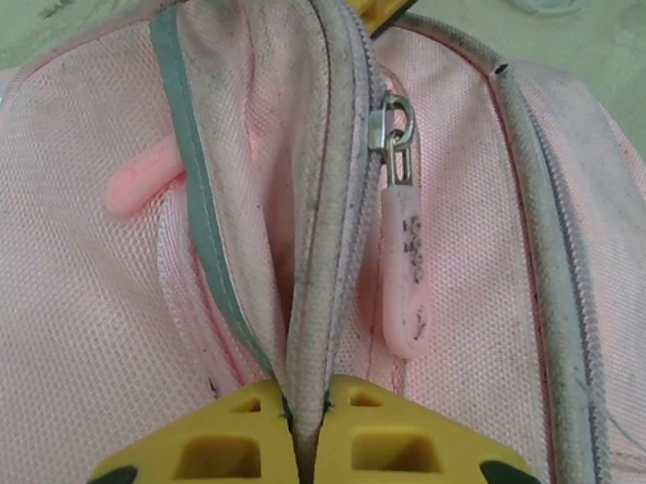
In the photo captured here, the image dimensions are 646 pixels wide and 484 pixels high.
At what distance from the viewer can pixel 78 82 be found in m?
0.144

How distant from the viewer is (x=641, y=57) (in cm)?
31.2

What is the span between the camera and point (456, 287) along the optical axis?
0.109 meters

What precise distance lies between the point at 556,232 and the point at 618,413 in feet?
0.127

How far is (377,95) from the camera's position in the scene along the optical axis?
3.71 inches

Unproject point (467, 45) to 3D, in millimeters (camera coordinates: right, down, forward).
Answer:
(39, -52, 136)

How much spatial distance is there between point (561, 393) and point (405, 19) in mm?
102

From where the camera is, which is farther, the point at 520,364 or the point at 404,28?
the point at 404,28

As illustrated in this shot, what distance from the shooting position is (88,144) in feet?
0.448

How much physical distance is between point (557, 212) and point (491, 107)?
31mm

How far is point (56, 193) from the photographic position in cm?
13.8

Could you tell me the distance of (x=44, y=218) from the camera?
0.137m

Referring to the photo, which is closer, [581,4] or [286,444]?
[286,444]

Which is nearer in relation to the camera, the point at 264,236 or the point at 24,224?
the point at 264,236

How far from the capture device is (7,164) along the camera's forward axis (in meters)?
0.148

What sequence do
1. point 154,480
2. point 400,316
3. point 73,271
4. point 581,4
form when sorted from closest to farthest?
point 154,480, point 400,316, point 73,271, point 581,4

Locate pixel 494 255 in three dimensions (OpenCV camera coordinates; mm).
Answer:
(36, 3, 112)

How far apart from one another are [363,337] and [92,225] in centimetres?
7.6

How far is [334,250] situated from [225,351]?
3.9cm

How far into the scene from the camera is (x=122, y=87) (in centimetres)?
13.5

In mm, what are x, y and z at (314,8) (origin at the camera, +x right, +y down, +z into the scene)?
(-2, -45, 97)

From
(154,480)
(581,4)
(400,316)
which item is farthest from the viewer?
(581,4)

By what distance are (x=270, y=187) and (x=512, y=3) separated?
0.316 meters
